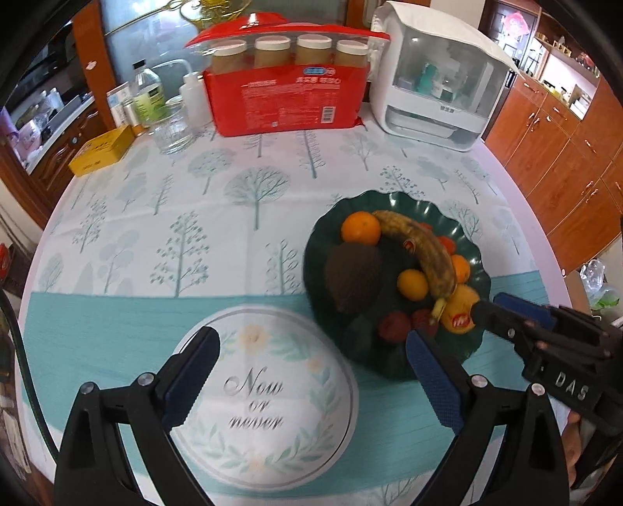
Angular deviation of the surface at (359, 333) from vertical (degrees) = 72
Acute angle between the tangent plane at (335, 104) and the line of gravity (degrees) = 8
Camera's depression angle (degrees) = 59
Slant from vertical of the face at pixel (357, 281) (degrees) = 69
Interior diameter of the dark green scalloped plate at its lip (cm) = 22.1
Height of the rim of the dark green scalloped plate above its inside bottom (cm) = 1.9
